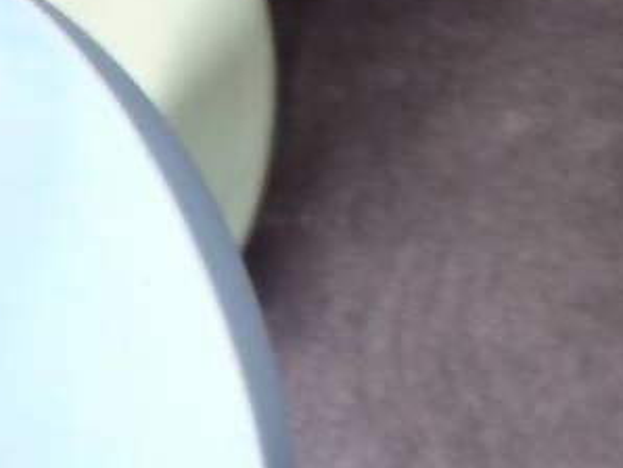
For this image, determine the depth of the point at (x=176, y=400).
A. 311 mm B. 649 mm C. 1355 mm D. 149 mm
D.
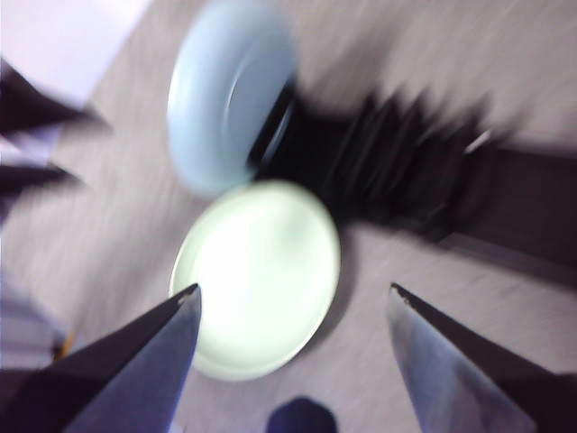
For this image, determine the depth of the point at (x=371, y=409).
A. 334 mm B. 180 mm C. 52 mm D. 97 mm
A.
